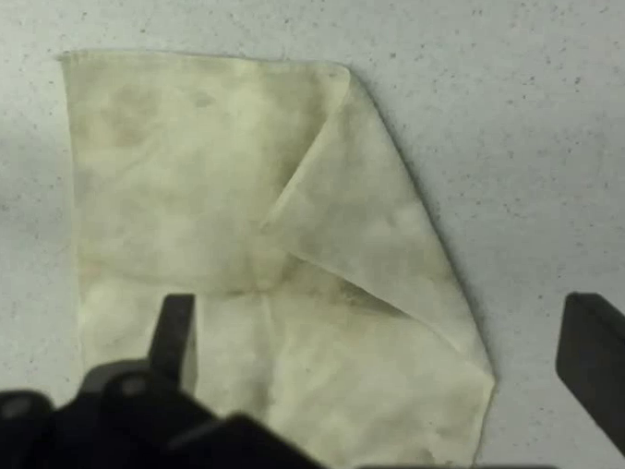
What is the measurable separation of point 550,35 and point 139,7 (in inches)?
8.86

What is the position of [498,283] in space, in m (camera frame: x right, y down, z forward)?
(0.116, 0.031, 0.442)

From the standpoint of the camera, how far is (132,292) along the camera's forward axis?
44.9cm

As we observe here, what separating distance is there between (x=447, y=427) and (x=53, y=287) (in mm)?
291

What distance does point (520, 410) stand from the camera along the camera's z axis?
48.0 centimetres

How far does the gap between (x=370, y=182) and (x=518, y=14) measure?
120 millimetres

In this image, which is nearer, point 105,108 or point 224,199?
point 105,108

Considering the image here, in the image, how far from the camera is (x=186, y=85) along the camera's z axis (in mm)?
389

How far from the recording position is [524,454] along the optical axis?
0.495 m

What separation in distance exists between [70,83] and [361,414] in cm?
29.7

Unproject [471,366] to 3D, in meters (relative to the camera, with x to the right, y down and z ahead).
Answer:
(0.105, 0.089, 0.467)

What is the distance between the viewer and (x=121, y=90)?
0.390 m

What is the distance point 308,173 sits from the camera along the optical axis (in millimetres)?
407

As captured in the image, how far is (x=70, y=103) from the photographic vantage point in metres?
0.393

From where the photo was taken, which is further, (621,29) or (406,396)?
(406,396)

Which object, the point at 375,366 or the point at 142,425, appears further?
the point at 375,366

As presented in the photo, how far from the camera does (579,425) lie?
0.483 m

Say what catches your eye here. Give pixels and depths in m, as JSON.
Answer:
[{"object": "towel", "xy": [241, 238], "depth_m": 0.431}]
